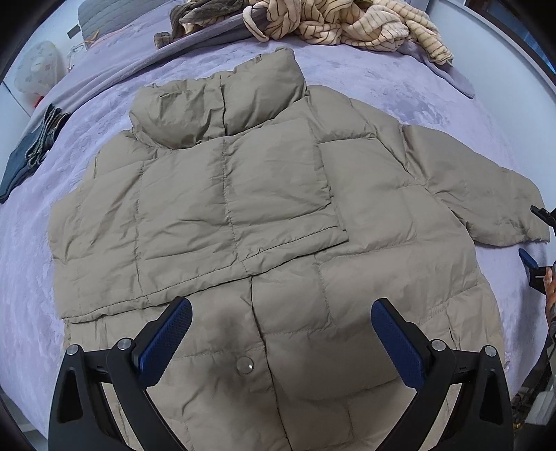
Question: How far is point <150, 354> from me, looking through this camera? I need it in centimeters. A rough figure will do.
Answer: 6 centimeters

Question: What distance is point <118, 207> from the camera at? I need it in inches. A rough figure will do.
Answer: 7 inches

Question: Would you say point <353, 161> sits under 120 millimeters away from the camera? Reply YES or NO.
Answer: NO

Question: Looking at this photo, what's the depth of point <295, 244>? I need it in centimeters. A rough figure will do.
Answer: 18 centimeters

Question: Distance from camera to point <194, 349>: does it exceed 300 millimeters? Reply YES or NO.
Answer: NO

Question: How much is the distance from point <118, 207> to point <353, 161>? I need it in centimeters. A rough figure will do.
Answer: 25 centimeters

